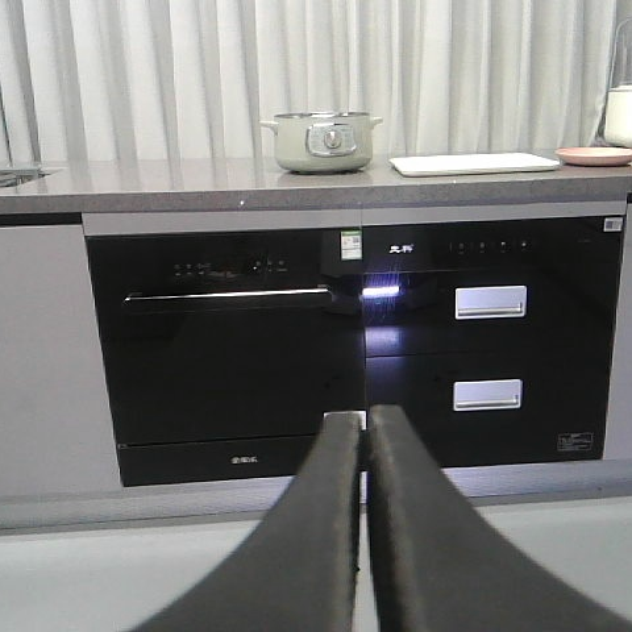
Tip to tip, the steel pot measures about 23cm.
From where the picture was taken, the pink plate is about 156cm away.
A straight line from the steel pot at pixel (314, 141) to the pink plate at pixel (589, 157) would be 65cm long.
The estimated width of the steel pot is 14cm.
